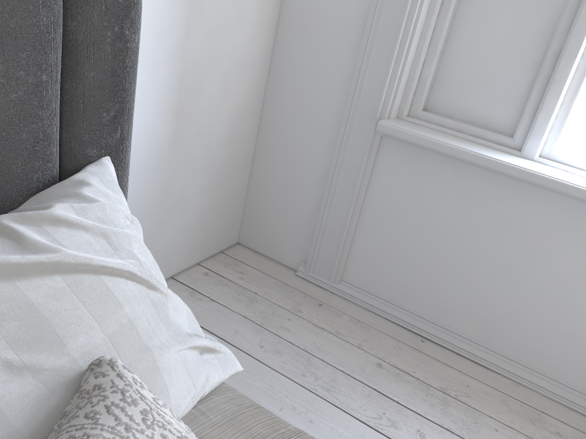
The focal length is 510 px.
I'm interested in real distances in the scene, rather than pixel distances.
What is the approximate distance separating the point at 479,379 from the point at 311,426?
77 cm

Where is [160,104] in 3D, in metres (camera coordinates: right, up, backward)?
(-0.45, 0.39, -1.73)

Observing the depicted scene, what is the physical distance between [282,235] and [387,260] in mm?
527

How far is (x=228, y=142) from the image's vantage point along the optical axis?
217 centimetres

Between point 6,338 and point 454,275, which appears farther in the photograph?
point 454,275

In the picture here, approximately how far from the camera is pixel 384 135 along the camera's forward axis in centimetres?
201

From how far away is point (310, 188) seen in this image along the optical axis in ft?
7.49

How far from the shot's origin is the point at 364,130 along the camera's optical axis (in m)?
2.06

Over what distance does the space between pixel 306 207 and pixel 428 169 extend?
592mm

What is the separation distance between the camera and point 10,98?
0.73 meters

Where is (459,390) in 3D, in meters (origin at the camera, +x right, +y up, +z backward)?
(0.62, -0.64, -1.89)

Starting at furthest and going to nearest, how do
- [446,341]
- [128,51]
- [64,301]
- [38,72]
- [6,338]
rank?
[446,341] > [128,51] > [38,72] > [64,301] > [6,338]

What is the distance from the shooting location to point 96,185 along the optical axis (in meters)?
0.84

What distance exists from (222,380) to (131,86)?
56 cm

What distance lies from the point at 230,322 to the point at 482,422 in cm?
97

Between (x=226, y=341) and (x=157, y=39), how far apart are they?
1.07 m

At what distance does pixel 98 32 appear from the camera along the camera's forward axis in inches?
32.1

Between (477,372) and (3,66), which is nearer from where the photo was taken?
(3,66)

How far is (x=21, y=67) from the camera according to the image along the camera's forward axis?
724mm

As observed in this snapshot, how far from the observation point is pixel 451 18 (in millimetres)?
1927

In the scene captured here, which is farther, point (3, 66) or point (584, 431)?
point (584, 431)

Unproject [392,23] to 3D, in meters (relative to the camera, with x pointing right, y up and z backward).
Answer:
(0.37, 0.72, -1.89)

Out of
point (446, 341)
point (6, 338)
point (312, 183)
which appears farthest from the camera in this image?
point (312, 183)
